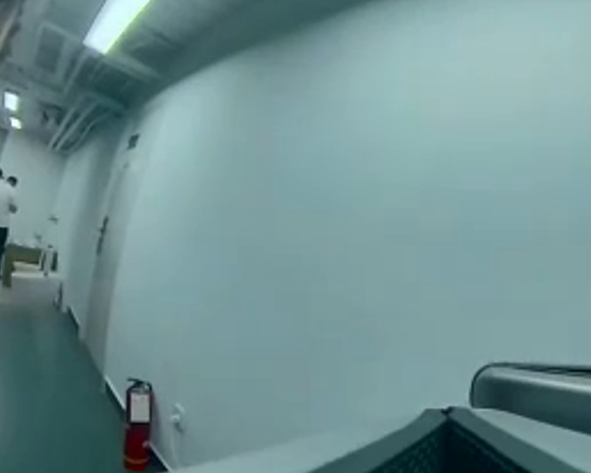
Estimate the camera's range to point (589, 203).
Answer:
49.4 centimetres
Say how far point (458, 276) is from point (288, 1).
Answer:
170.9 centimetres
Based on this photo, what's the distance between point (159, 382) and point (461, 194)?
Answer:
168.0 centimetres
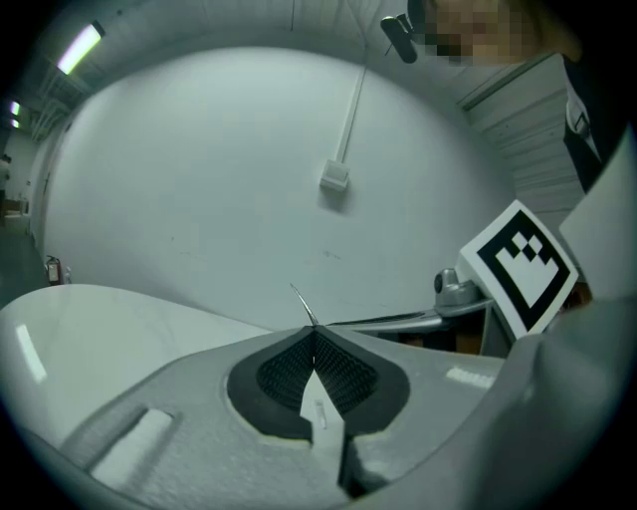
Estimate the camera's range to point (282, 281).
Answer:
50.0 centimetres
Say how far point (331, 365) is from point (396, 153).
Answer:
76.9 centimetres
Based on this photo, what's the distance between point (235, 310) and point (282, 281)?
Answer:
20.4 centimetres
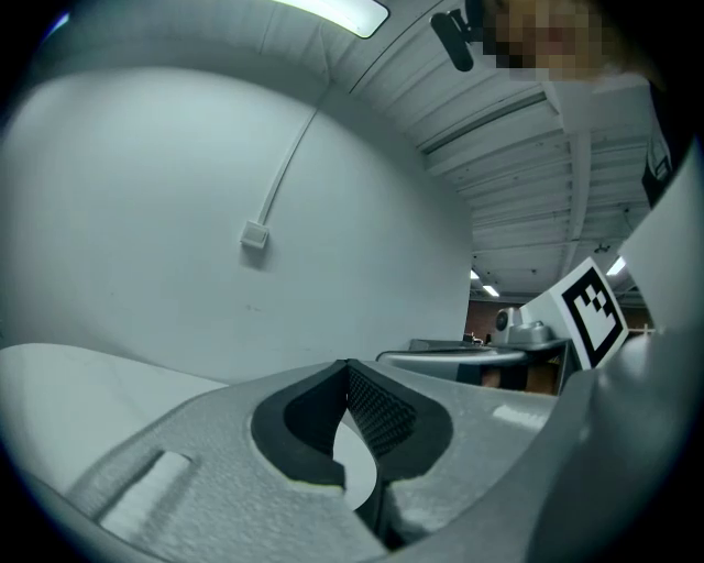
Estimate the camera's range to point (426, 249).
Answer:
119.5 centimetres
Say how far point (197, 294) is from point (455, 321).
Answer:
194.4 centimetres
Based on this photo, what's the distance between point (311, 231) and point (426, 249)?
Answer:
88.6 centimetres
